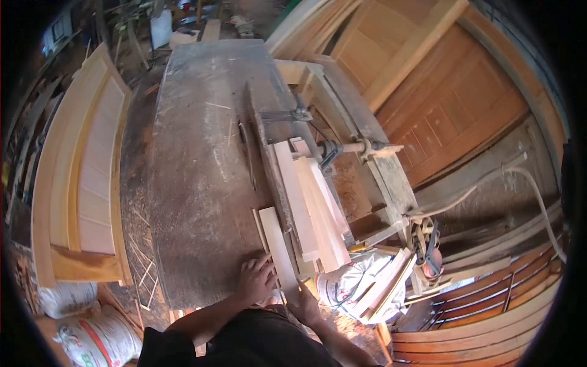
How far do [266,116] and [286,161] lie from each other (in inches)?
11.09

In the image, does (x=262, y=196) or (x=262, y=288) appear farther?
(x=262, y=196)

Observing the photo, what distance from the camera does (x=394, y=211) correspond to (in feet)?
2.815

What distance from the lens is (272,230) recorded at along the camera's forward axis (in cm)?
59.0

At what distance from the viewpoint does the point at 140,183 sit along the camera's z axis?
4.353ft

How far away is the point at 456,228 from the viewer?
1.336 m

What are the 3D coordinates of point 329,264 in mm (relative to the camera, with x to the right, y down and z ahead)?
(126, 244, 545)

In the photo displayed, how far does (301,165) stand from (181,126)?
51.2 centimetres

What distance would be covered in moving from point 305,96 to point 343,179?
2.988 ft

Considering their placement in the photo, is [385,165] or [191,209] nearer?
[191,209]

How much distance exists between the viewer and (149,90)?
67.87 inches

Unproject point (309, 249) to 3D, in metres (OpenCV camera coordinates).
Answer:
(0.064, 0.192, 0.554)

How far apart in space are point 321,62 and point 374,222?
1.477m

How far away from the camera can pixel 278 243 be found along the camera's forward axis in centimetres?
57.6

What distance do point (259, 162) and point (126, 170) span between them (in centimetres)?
158.4

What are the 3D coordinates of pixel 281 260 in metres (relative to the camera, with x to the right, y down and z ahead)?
(-0.023, 0.231, 0.554)

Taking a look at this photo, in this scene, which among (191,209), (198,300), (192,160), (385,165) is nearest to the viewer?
(198,300)

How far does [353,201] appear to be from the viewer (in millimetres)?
1789

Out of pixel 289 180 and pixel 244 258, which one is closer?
pixel 244 258

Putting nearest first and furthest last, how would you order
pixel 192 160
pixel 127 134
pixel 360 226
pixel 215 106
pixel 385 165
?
pixel 192 160 < pixel 215 106 < pixel 360 226 < pixel 385 165 < pixel 127 134

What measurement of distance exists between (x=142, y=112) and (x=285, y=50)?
1.858 m

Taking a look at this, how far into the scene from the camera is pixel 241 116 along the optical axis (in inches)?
29.56

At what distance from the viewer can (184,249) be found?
488mm
